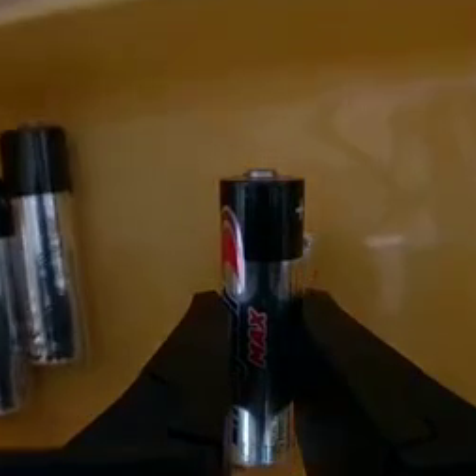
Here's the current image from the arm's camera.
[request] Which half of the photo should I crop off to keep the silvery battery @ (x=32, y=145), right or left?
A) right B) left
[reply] A)
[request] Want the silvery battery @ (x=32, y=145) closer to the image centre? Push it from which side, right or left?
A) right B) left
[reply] B)
